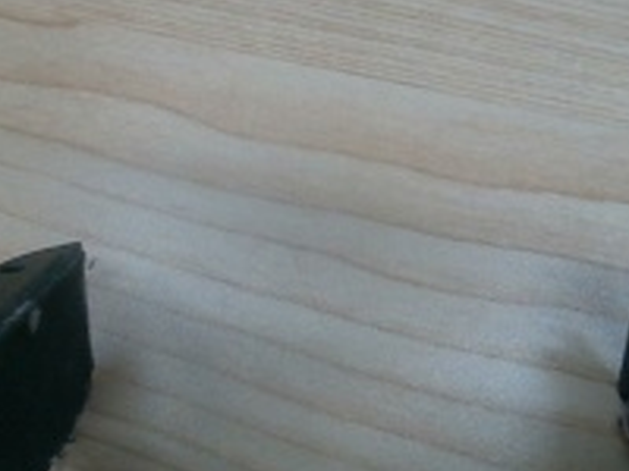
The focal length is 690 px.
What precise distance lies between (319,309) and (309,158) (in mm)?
29

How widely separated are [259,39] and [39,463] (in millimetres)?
91

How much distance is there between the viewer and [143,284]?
4.26 inches

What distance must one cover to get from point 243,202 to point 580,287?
57mm

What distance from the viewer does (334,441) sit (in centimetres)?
9.7

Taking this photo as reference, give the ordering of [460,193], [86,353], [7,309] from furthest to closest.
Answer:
1. [460,193]
2. [86,353]
3. [7,309]

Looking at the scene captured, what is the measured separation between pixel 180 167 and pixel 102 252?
0.067ft

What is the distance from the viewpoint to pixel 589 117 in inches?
5.05

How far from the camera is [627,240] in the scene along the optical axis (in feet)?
0.378

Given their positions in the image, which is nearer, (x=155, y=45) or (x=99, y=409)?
(x=99, y=409)

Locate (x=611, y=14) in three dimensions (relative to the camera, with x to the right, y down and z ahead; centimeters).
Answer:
(6.0, -4.5, 14.2)

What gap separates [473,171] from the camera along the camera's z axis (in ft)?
0.398

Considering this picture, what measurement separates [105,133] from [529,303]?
7.9 cm

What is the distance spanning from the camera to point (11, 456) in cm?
6.7

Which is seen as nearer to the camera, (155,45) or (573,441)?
(573,441)

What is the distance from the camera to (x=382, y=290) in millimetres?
109

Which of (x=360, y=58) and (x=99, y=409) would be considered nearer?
(x=99, y=409)

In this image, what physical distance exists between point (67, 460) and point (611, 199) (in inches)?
3.82

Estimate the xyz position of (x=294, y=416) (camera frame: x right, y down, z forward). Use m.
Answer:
(-0.003, 0.026, 0.099)

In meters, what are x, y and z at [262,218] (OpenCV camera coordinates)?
(-0.009, -0.003, 0.115)

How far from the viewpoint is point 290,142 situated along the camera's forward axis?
0.123 m

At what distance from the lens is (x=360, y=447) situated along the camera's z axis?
9.7 centimetres

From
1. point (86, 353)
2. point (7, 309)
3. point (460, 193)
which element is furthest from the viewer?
point (460, 193)
